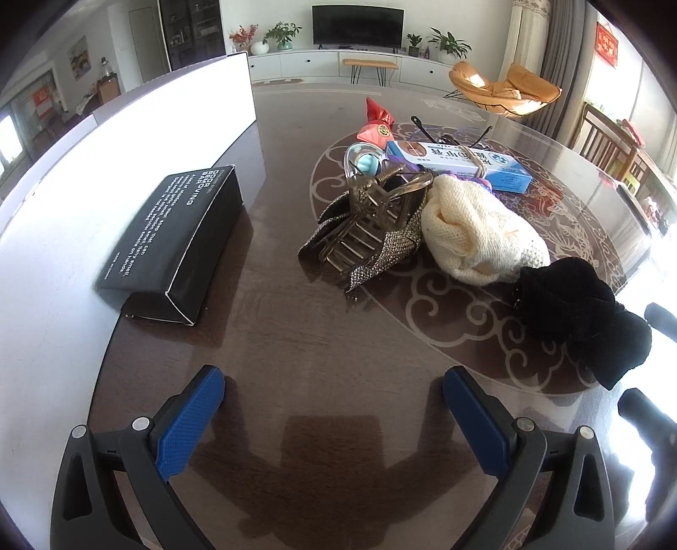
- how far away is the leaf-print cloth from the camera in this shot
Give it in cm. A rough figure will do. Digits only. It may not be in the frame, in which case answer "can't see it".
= can't see it
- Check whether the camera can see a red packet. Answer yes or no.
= Yes.
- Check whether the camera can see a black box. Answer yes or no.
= Yes.
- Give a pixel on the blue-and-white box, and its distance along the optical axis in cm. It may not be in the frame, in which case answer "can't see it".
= (460, 163), 18 cm
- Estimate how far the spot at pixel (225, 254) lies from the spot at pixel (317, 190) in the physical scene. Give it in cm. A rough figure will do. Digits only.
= 9
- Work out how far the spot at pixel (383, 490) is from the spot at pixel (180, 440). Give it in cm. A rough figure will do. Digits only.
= 9
